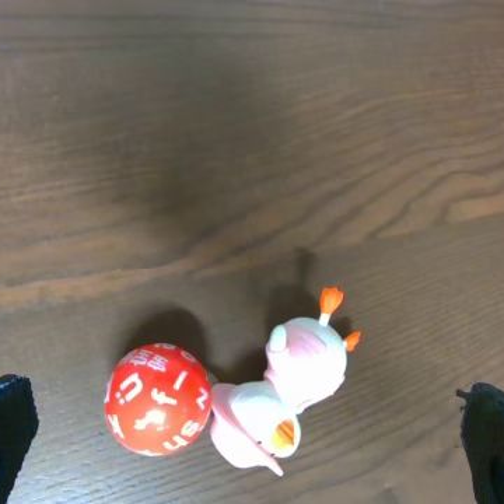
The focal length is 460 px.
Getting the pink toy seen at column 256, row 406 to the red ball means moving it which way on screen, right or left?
Left.
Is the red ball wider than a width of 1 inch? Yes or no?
Yes.
